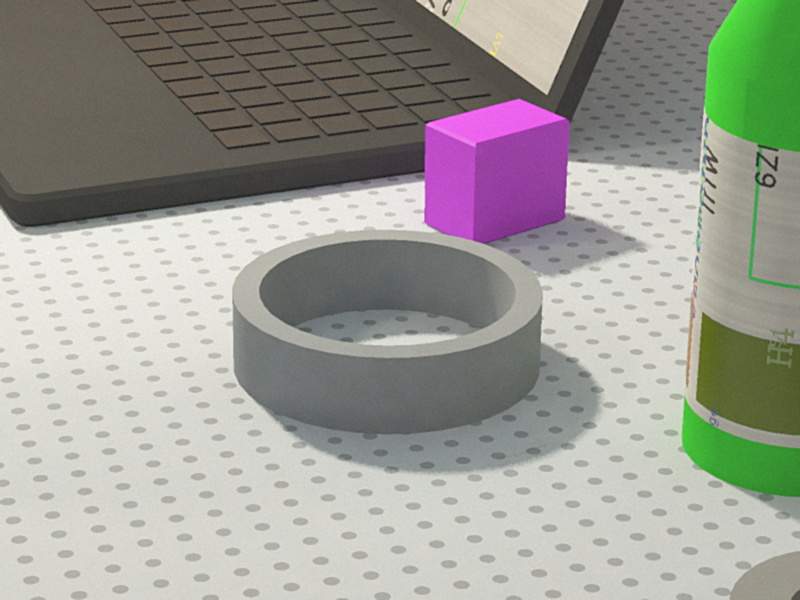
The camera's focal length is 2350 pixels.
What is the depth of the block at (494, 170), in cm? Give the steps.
Real span ≈ 4.8 cm
Edge pixels: (425, 170), (566, 172)
Span in the image = √((566 − 425)² + (172 − 170)²) = 141 px
Distance from the camera = focal length × real span ÷ span in the image = 2350 × 4.8 ÷ 141 = 80.0 cm
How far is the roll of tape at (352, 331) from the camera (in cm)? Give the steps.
Real span ≈ 8.9 cm
Edge pixels: (233, 331), (540, 331)
Span in the image = 540 − 233 = 307 px
Distance from the camera = focal length × real span ÷ span in the image = 2350 × 8.9 ÷ 307 = 68.1 cm
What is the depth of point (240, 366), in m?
0.69
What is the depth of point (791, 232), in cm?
60.3
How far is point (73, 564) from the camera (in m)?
0.60
